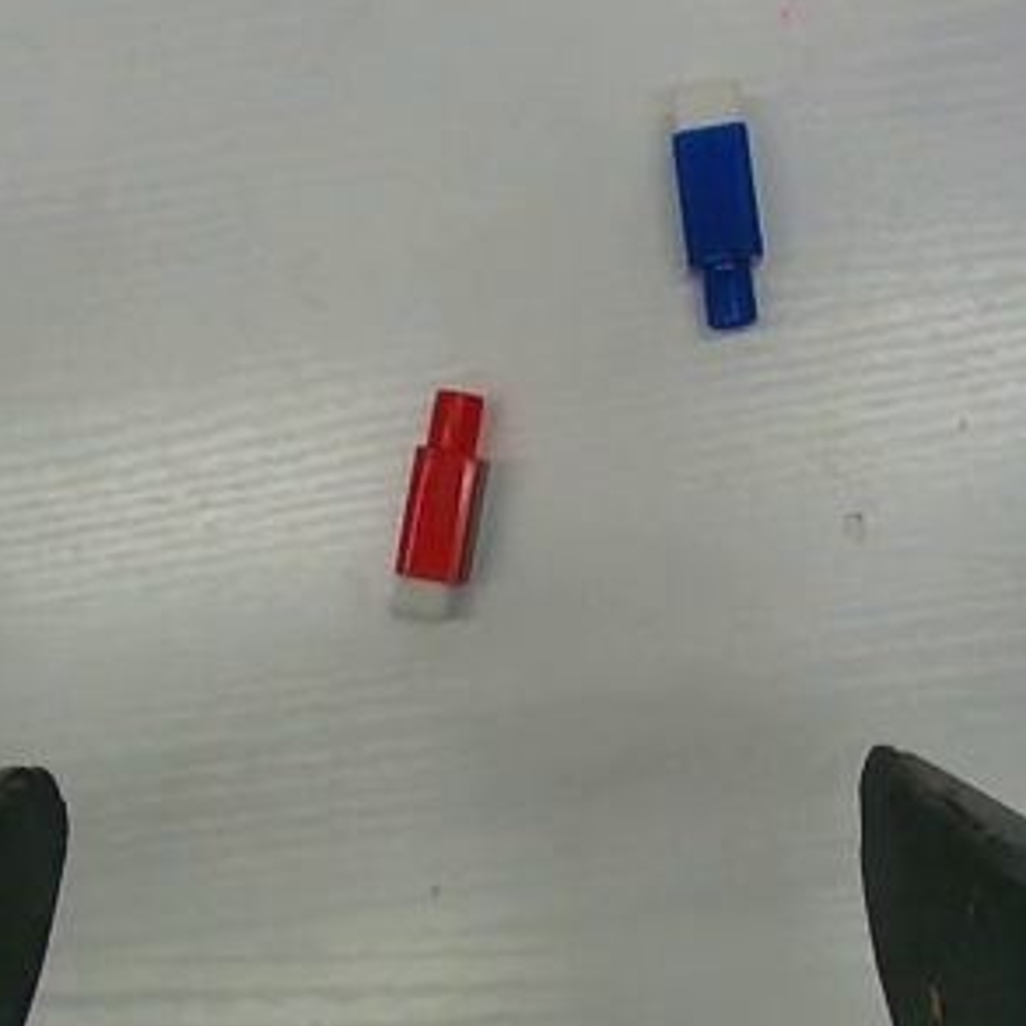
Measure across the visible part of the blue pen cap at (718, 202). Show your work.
True size ≈ 4.4 cm
Edge pixels: (704, 85), (734, 328)
Size in the image = √((734 − 704)² + (328 − 85)²) = 245 px
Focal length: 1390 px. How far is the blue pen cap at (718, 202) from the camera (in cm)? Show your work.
Distance = focal length × true size / size in the image = 1390 × 4.4 / 245 = 25.0 cm
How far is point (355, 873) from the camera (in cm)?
25.8
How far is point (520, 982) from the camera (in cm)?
25.5
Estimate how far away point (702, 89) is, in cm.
24.0
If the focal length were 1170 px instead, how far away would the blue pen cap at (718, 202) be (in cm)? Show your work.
Distance = focal length × true size / size in the image = 1170 × 4.4 / 245 = 21.0 cm
